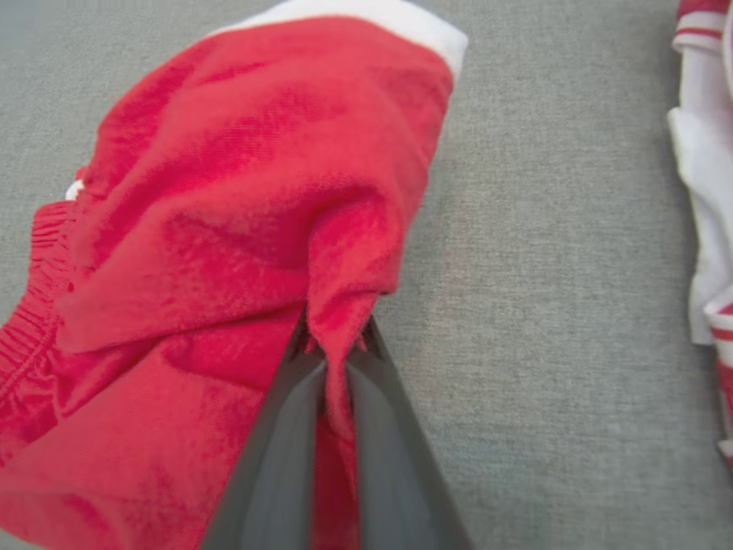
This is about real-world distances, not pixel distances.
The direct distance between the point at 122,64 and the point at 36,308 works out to 15cm.
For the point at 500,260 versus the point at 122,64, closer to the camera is the point at 500,260.
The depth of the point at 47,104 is 20cm.
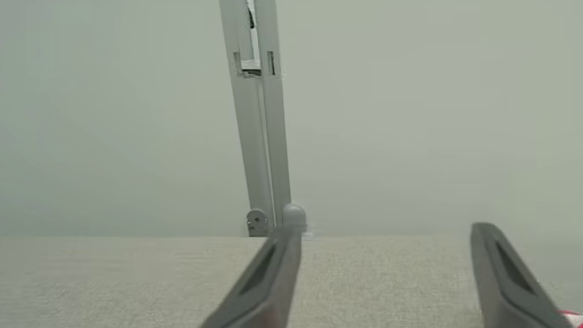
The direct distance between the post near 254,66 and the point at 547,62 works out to 40cm.
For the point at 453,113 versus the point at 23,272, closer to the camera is the point at 23,272.
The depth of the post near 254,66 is 61cm.
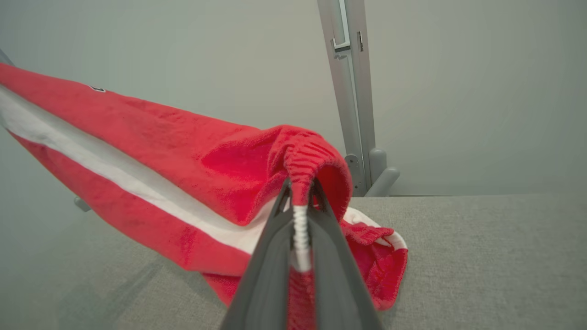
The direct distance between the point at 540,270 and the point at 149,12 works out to 65cm.
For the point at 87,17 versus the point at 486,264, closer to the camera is the point at 486,264.
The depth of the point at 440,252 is 21cm.
